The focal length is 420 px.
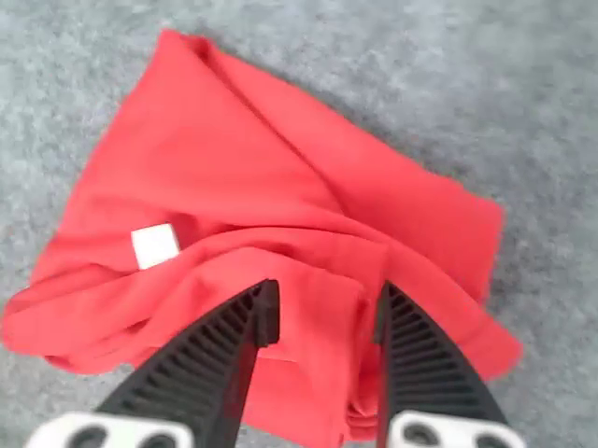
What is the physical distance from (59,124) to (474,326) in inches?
7.41

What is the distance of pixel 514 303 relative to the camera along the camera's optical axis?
0.199m

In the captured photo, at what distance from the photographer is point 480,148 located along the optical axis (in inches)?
7.29

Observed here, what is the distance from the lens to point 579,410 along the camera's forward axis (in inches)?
8.30

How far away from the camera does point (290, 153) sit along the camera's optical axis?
170 mm

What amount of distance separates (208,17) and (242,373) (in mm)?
140

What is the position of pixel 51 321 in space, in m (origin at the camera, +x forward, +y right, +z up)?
(0.160, -0.097, -0.037)

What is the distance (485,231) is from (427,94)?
6.3cm

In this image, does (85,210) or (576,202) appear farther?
(576,202)

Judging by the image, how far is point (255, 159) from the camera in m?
0.168

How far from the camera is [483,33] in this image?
177mm

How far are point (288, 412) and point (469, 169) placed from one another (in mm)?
131

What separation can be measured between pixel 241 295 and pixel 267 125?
7.9cm

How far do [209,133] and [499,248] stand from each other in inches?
5.41

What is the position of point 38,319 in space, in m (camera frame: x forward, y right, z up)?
(0.160, -0.102, -0.036)

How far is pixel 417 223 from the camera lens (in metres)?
0.179

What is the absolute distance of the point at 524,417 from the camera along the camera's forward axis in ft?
0.691

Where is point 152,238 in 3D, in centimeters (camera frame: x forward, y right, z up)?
(16.9, -6.2, -0.6)

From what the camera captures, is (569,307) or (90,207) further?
(569,307)

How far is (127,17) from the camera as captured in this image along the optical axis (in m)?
0.170
